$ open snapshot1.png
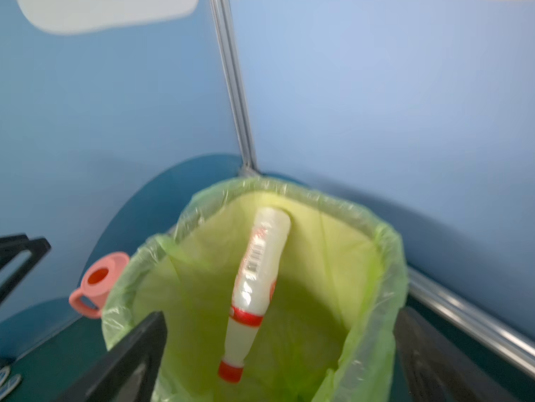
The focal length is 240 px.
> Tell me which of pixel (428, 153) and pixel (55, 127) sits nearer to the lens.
pixel (428, 153)
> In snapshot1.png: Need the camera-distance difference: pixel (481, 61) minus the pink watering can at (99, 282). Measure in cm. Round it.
-25 centimeters
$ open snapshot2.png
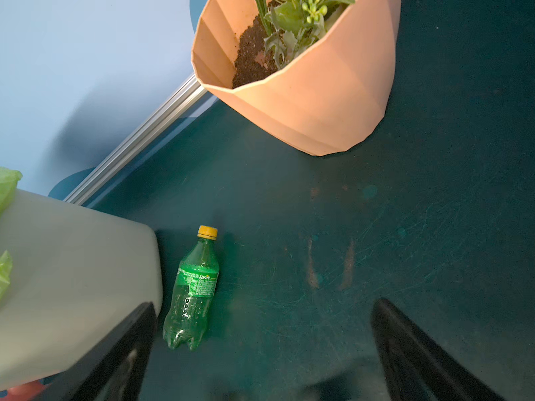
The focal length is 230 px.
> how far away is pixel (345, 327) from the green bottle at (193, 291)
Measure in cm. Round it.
20 centimeters
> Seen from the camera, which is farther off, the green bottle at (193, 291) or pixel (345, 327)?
the green bottle at (193, 291)
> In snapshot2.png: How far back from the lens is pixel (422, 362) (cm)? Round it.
7 centimeters
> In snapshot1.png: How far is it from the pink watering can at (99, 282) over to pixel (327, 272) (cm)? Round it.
46 centimeters
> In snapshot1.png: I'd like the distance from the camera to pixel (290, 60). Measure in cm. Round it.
47 centimeters
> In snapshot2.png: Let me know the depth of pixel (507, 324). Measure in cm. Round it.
20 centimeters
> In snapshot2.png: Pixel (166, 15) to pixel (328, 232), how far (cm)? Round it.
40 centimeters
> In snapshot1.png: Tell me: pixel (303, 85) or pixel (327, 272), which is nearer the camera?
pixel (327, 272)
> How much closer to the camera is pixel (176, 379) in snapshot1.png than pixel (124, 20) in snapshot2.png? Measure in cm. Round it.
12 centimeters
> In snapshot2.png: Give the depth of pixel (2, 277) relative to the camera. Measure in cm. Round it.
22 centimeters
